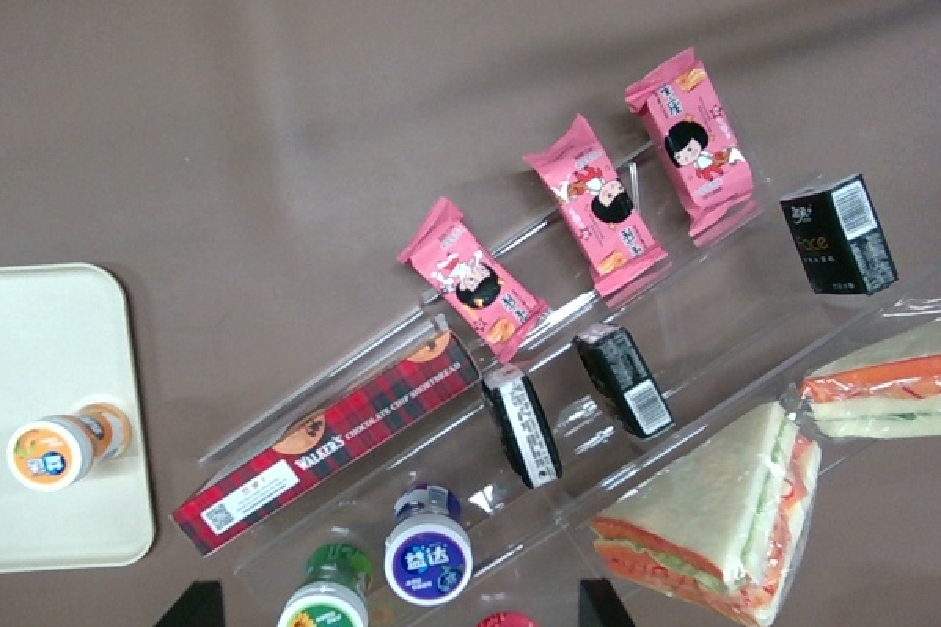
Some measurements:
[request] The sandwich at <875, 387> on the left side of the tool?
[reply] no
[request] How deep is the sandwich at <875, 387> relative to the fingertips, in the gripper's pointing direction?
[reply] about 20.2 centimetres
